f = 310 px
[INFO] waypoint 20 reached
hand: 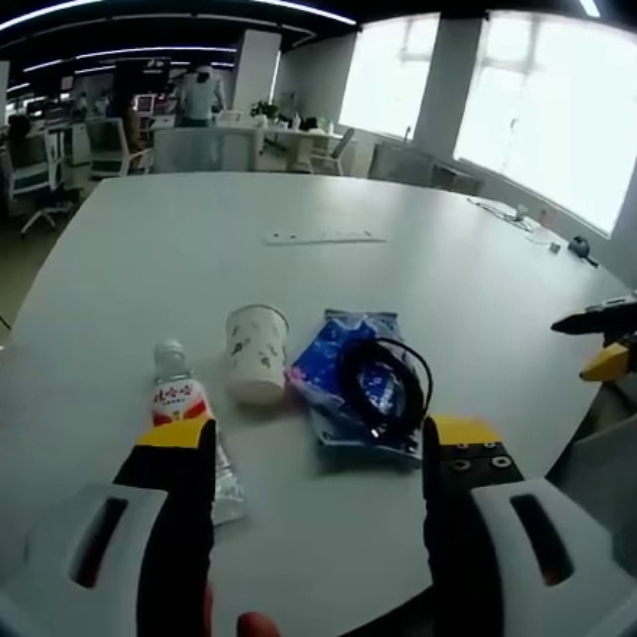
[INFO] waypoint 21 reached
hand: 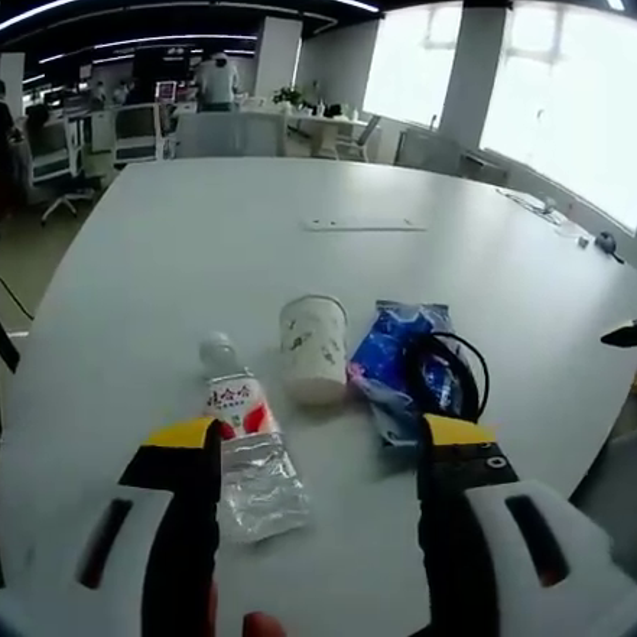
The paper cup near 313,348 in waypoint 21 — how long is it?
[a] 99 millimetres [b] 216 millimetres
a
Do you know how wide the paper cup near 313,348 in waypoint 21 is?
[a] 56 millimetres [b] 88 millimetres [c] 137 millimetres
a
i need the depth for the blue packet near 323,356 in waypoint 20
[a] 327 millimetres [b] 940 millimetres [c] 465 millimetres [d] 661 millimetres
a
